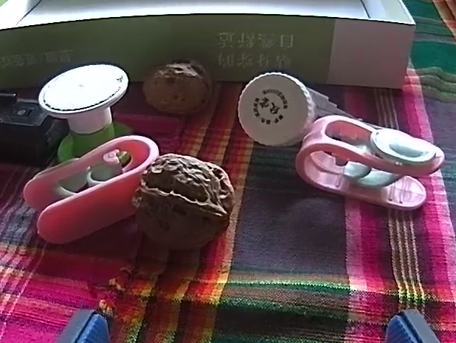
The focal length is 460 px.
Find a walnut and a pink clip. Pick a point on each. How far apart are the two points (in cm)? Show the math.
Walnut: pixel (182, 202), depth ≈ 12.7 cm
Pink clip: pixel (80, 195), depth ≈ 13.8 cm
Difference in the image plane ≈ 3.5 cm
Depth difference = 13.8 − 12.7 = 1.1 cm
Total distance = √(difference in the image plane² + depth difference²) = √(3.5² + 1.1²) = 3.7 cm
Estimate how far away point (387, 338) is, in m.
0.113
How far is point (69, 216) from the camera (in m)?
0.138
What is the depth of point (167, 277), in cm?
13.4
